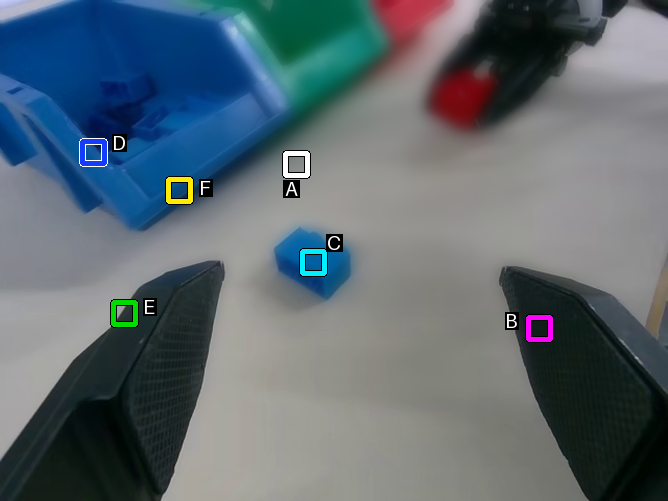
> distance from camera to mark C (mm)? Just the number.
190
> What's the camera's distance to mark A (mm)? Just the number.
274
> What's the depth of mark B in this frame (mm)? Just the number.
85
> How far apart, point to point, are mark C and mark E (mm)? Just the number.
123
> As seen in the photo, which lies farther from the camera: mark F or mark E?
mark F
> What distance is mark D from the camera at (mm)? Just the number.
202
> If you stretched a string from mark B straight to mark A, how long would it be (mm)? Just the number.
214
